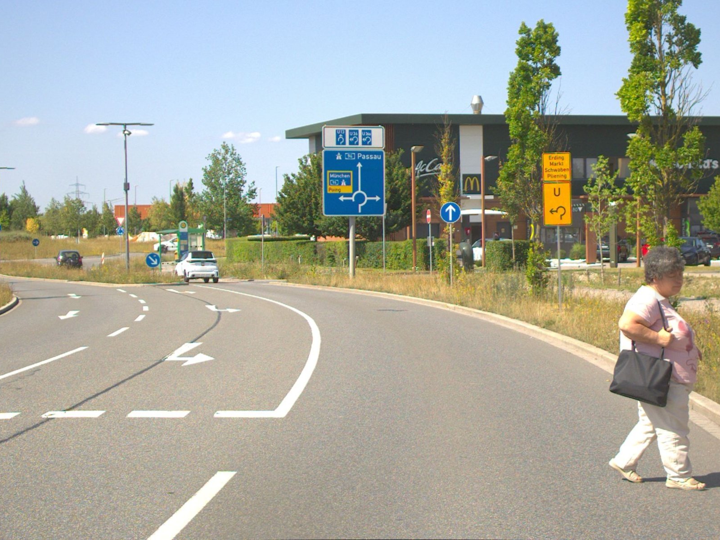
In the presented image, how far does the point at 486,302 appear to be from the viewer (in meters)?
35.6

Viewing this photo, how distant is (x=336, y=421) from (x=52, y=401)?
322 centimetres

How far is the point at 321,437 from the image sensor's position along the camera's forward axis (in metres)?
12.1

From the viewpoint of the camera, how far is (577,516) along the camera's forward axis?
8671 millimetres

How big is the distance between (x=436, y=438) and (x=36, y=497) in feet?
12.4

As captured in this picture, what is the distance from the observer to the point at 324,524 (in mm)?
8441

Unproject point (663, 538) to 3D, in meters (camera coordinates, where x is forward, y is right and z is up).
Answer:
(8.11, 1.60, -1.41)

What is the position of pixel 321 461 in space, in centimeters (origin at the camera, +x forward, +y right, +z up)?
(1075, -27, -133)

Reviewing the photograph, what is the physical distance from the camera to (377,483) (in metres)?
9.75

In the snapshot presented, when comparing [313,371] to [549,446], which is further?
[313,371]

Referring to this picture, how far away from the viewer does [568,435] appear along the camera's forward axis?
12.3m

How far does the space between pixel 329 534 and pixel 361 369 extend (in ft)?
34.3

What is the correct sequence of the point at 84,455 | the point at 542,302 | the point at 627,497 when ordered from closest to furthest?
the point at 627,497
the point at 84,455
the point at 542,302

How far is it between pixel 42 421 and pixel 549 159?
22109 millimetres

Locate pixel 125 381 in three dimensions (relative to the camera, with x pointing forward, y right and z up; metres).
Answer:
(17.05, -2.59, -1.22)

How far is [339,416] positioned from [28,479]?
398 cm

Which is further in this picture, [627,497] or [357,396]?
[357,396]

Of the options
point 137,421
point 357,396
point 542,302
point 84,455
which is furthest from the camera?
point 542,302

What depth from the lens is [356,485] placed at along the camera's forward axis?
31.9 feet

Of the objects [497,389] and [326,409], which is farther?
[497,389]

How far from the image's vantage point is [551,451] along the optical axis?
1141 cm

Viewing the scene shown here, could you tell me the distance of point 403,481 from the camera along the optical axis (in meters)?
9.95

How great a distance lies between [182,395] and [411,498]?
20.9 ft
